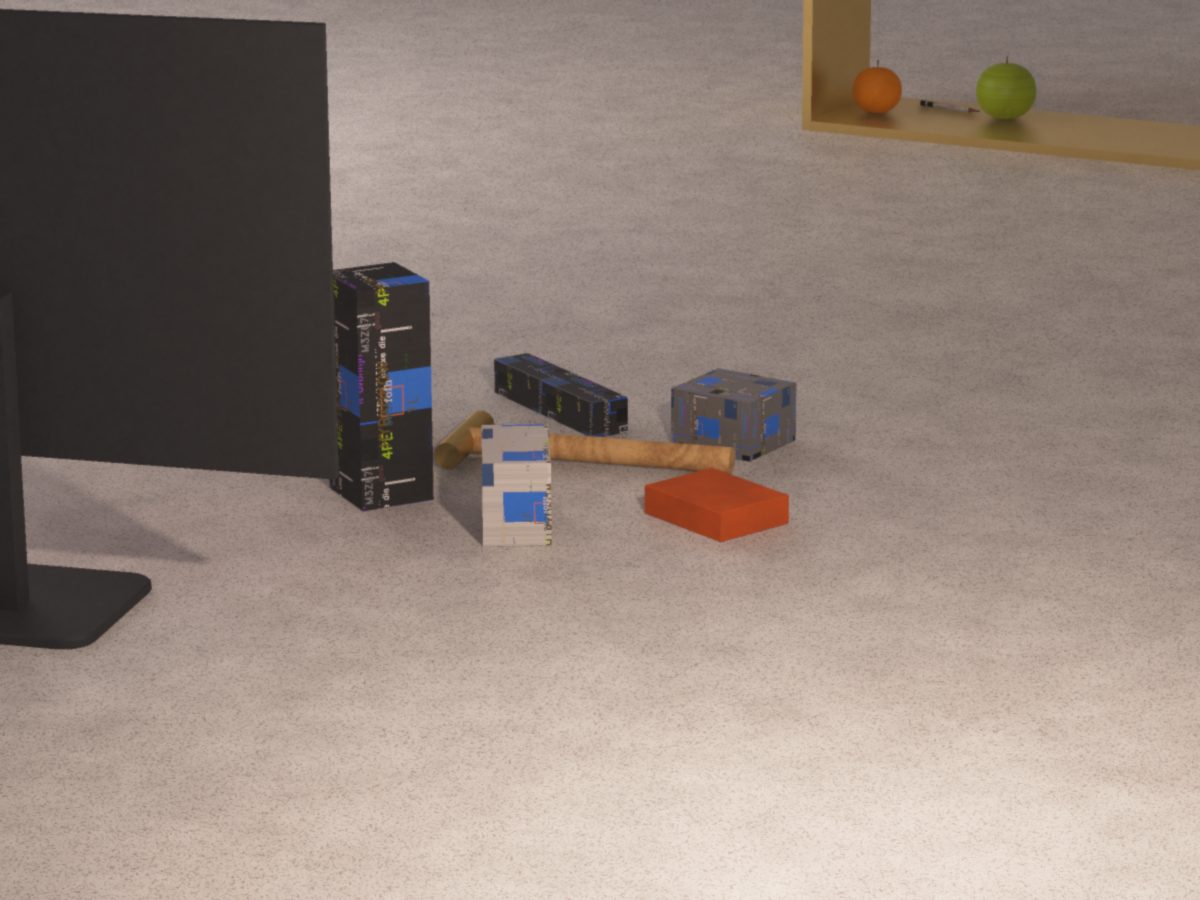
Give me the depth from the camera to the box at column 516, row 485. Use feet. 10.0 feet.
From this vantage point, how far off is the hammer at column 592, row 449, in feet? 10.8 feet.
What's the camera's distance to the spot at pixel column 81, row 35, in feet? 9.1 feet.
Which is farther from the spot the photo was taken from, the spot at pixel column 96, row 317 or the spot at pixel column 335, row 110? The spot at pixel column 335, row 110.
